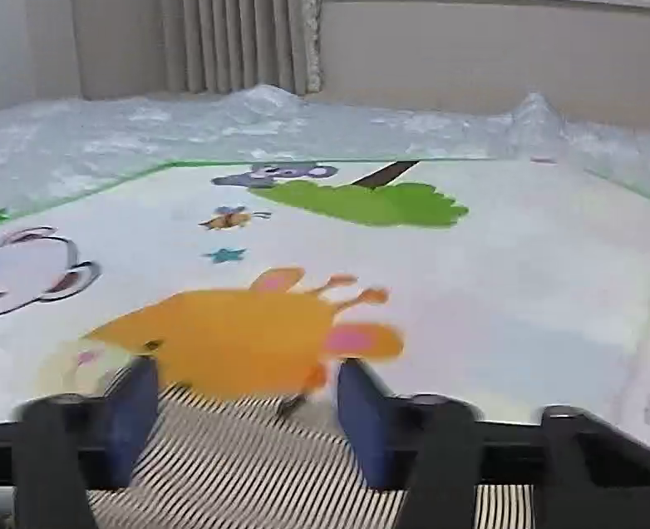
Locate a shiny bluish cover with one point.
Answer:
(153, 135)

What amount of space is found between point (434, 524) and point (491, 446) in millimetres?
25

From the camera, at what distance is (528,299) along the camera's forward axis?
518mm

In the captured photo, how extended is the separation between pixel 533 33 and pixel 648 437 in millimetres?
1833

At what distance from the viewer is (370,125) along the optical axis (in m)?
1.113

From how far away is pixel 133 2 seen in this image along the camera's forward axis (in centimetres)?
218.2

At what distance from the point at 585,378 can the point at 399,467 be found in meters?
0.371

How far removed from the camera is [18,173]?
922 mm

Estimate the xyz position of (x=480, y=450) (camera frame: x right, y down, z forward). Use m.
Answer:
(0.023, 0.027, 0.085)

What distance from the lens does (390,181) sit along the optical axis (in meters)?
0.808

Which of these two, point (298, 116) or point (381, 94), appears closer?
point (298, 116)

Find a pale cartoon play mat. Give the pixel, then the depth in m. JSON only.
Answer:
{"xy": [530, 328], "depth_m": 0.479}

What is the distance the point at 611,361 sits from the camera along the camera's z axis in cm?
43.1

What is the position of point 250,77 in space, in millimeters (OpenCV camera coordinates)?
(-274, -706, 2253)

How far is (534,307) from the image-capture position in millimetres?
508

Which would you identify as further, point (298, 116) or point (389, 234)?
point (298, 116)

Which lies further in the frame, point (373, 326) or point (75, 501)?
point (373, 326)

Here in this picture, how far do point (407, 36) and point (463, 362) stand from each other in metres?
1.854

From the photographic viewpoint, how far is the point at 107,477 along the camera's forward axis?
8.6 cm
